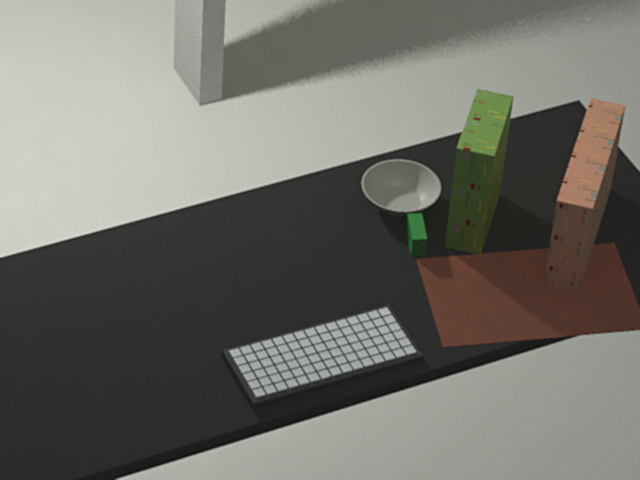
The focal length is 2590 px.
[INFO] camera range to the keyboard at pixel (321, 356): 4.17 m
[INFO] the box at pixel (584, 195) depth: 4.24 m
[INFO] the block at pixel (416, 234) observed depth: 4.37 m
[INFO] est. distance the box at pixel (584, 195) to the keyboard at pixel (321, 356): 0.51 m
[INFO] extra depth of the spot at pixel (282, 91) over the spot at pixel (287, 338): 1.59 m
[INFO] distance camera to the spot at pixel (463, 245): 4.40 m
